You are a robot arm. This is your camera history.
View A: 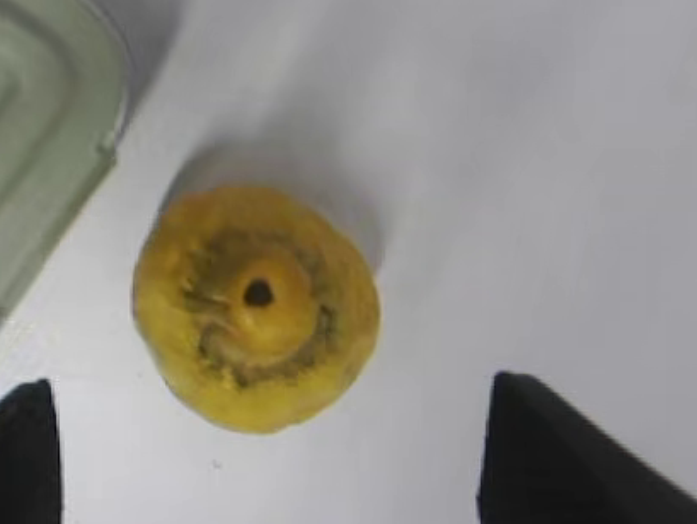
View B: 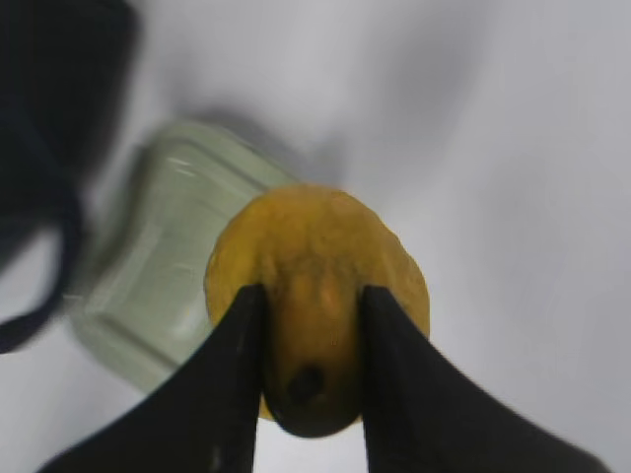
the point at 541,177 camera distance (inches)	11.9
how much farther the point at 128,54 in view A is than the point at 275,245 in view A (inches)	1.8
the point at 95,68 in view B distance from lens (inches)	12.9
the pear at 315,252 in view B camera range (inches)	4.7
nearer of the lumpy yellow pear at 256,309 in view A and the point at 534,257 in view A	lumpy yellow pear at 256,309 in view A
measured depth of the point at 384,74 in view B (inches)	12.2
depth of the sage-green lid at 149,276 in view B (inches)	12.9
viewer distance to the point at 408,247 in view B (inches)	12.3
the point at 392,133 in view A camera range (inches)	10.9
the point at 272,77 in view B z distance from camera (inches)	12.4
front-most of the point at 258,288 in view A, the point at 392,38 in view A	point at 258,288 in view A
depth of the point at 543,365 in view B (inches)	12.0
